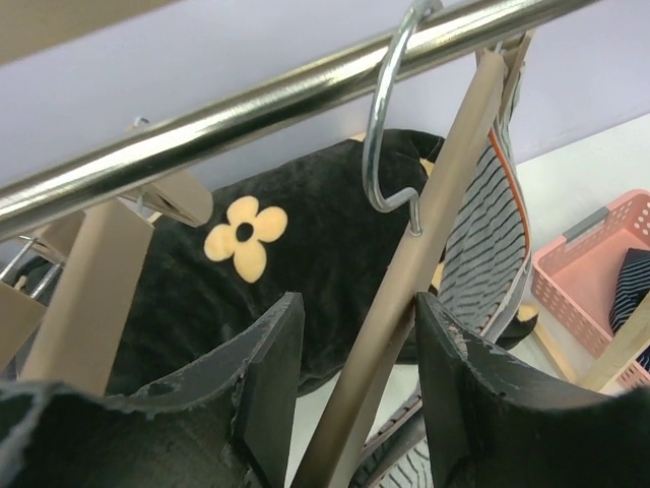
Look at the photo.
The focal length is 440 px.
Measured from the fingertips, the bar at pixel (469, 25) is 9.1 cm away.
